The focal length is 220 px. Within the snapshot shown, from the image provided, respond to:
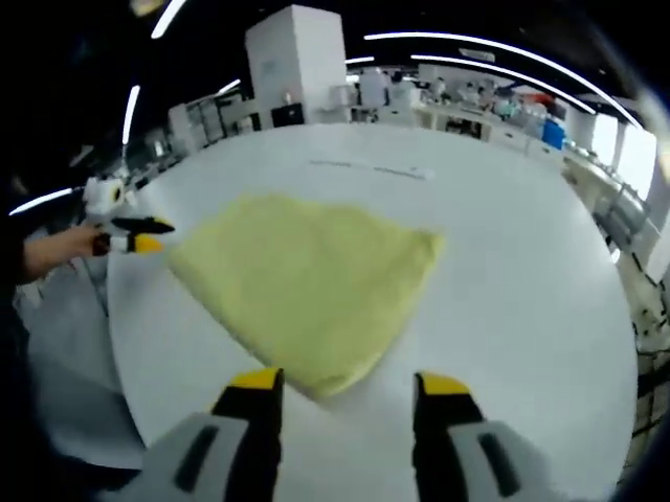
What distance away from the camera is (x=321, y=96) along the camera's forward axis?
2.177 m

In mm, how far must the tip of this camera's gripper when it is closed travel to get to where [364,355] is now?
30

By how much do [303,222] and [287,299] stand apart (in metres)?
0.131

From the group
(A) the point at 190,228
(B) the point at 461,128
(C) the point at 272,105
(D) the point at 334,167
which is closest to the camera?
(A) the point at 190,228

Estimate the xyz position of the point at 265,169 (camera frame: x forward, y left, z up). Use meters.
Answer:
(0.514, 0.210, 0.265)

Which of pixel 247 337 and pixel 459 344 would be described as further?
pixel 247 337

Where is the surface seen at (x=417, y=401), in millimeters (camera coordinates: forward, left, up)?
(85, -34, -61)

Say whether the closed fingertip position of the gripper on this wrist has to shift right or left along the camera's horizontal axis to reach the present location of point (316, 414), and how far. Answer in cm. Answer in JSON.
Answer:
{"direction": "left", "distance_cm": 3.1}

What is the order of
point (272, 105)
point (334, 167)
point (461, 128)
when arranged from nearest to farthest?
point (334, 167) < point (272, 105) < point (461, 128)

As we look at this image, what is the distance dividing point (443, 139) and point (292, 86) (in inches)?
94.51

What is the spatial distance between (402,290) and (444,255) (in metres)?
0.075

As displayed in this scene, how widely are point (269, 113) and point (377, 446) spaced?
129.56 inches

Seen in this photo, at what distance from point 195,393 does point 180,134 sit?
5.985m

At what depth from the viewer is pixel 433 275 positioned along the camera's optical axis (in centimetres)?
21.0

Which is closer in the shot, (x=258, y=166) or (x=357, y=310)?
(x=357, y=310)

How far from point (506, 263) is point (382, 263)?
15.2 centimetres

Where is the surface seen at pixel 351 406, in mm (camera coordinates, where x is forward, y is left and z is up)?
(132, -5, -95)

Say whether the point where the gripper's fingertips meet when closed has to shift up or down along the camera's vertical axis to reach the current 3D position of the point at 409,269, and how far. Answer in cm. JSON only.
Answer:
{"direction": "up", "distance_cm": 5.6}

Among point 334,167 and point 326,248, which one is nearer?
point 326,248

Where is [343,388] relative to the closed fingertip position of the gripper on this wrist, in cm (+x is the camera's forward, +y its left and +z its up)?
(1.3, 1.2, -2.9)

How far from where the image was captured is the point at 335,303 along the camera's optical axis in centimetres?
19.6

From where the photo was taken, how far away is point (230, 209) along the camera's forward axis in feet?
1.202

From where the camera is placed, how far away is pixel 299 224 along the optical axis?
0.293m

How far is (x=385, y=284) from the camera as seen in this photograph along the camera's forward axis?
0.201 meters

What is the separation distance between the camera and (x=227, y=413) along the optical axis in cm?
6.2

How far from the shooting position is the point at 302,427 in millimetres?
123

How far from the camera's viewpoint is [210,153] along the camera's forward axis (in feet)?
3.364
